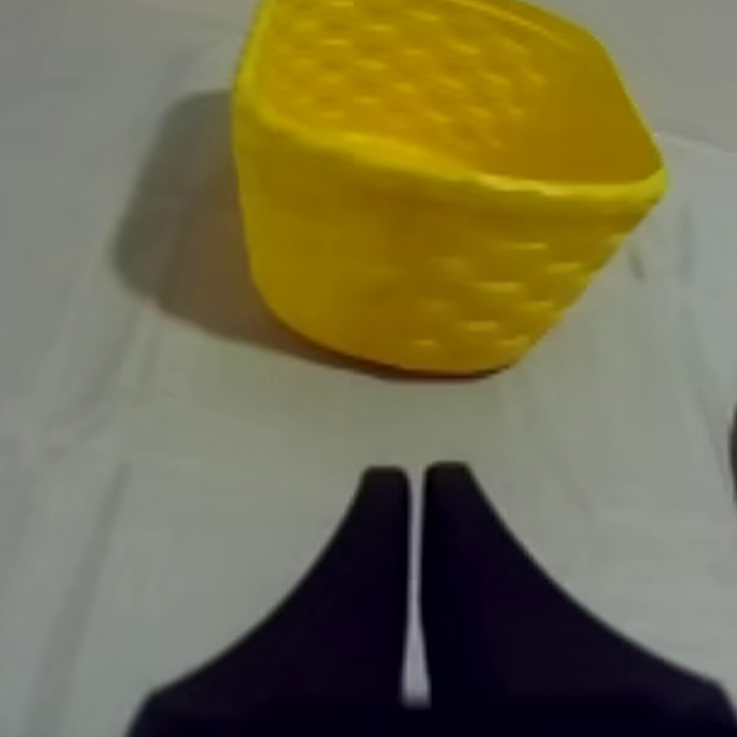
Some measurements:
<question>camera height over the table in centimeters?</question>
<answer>28.5</answer>
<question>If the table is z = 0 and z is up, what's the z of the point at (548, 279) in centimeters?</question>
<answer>6.5</answer>
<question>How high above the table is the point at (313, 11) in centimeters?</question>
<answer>8.8</answer>
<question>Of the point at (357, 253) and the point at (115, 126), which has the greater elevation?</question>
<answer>point at (357, 253)</answer>
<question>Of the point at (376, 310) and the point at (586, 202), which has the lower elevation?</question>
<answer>point at (376, 310)</answer>
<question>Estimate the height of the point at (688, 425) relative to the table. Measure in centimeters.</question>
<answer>0.0</answer>
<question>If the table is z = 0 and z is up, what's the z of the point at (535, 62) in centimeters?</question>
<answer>8.1</answer>
